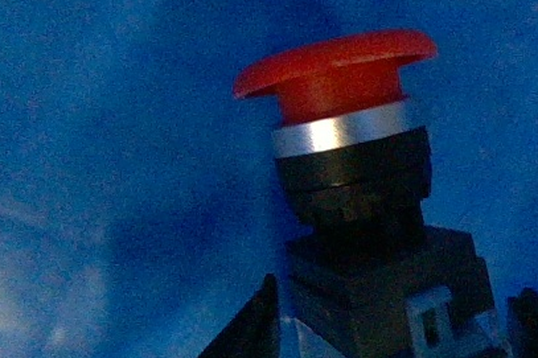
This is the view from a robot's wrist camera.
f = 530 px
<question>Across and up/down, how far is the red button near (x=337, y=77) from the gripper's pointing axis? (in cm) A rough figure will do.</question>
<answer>You'd move 1cm to the left and 4cm up.</answer>
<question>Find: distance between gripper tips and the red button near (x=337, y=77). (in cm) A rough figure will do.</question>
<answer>Around 4cm, I'd say.</answer>
